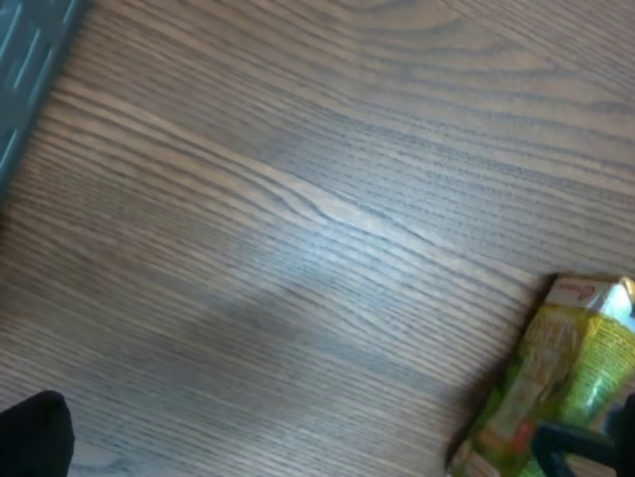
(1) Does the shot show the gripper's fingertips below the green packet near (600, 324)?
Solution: yes
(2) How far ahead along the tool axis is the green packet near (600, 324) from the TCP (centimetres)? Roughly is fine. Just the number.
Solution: 13
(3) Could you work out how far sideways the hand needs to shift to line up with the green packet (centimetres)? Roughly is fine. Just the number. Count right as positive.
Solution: +12
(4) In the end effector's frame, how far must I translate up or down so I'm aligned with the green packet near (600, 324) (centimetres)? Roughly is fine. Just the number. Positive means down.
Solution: +7
